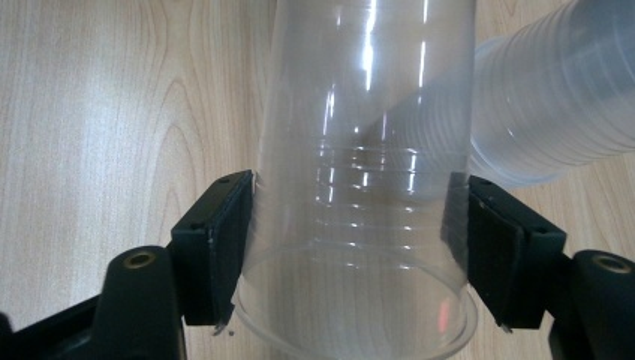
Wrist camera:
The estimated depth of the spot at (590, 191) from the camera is 281 millimeters.
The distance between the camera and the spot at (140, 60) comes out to 191 millimeters.
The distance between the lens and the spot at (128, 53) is 190 millimeters.
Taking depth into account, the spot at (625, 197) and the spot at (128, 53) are 413 millimeters apart.
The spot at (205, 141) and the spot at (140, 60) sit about 61 millimeters from each other.
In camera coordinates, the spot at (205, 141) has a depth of 194 millimeters.
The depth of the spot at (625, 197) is 292 millimeters.
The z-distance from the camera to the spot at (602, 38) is 96 millimeters.
